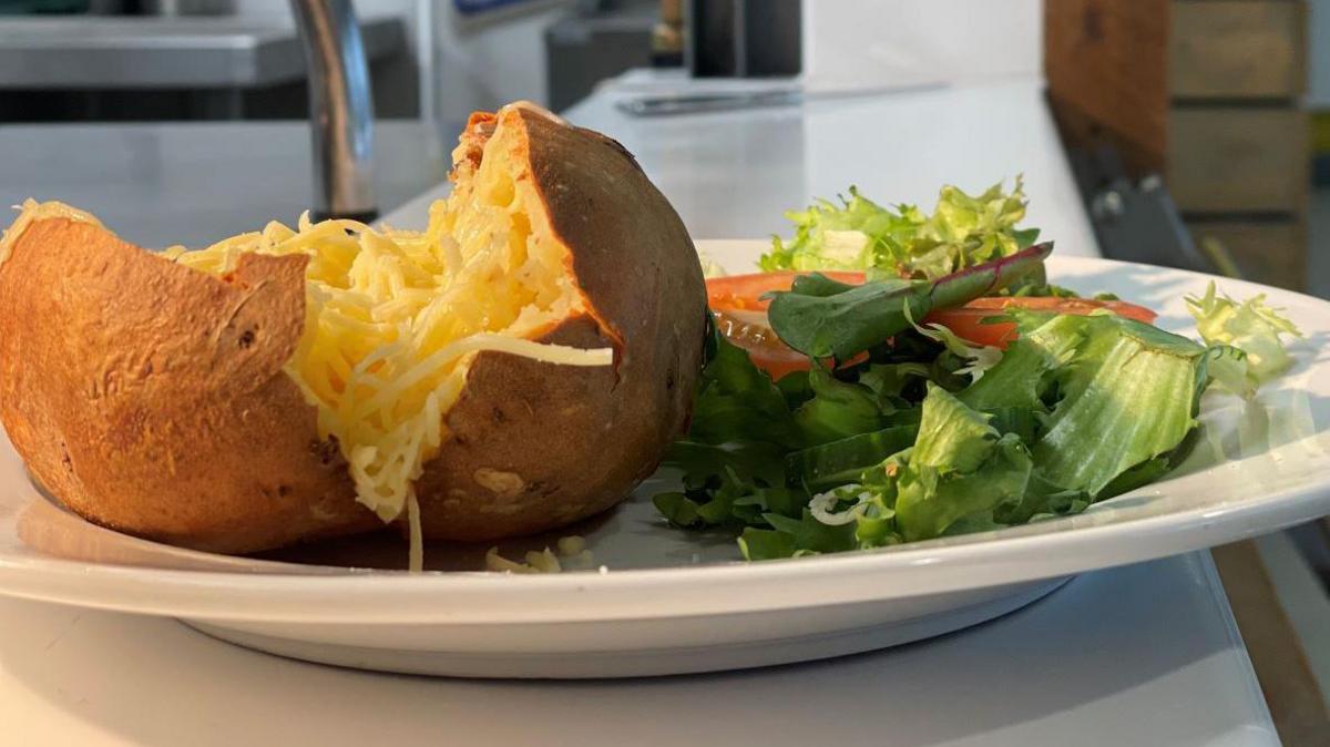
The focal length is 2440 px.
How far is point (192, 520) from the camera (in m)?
0.41
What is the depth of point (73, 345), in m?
0.41
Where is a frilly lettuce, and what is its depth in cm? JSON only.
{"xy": [904, 233], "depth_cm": 64.7}
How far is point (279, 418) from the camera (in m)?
0.40
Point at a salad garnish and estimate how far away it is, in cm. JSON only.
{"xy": [942, 387], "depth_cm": 48.0}
